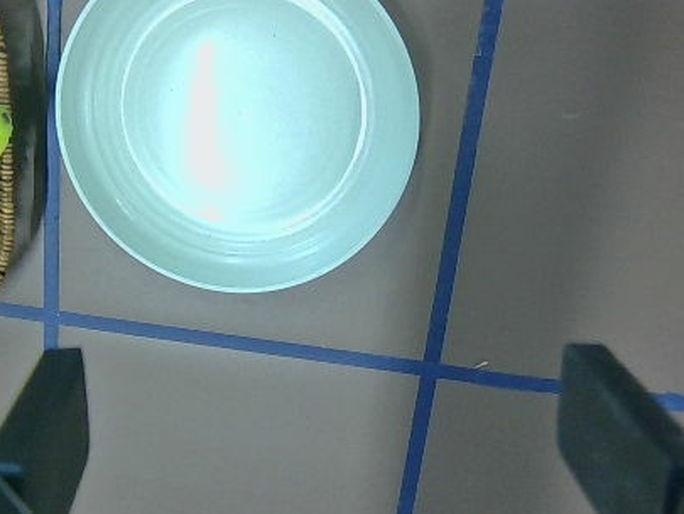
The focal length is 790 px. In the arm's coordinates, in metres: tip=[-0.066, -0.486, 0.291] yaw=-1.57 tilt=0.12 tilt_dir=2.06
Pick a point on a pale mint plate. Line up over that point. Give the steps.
Pale mint plate: pixel (238, 114)
Where the gripper would land: (353, 106)
Gap right in the image ≈ -0.063 m
Gap up in the image ≈ -0.005 m
Image right, in the arm's axes = (cos(yaw), sin(yaw)) = (cos(-1.57), sin(-1.57)) = (0.001, -1.000)
Image up, in the arm's axes = (-sin(yaw), cos(yaw)) = (1.000, 0.001)
Move = gap right × image right + gap up × image up = -0.063 × (0.001, -1.000) + (-0.005) × (1.000, 0.001) = (-0.005, 0.063) m
Target = tip + move = (-0.066, -0.486) + (-0.005, 0.063) = (-0.071, -0.423) m
Distance to move = √((-0.005)² + 0.063²) = 0.063 m
Lined up to begin with (within 0.02 m)? 0.063 ≥ 0.02, so no
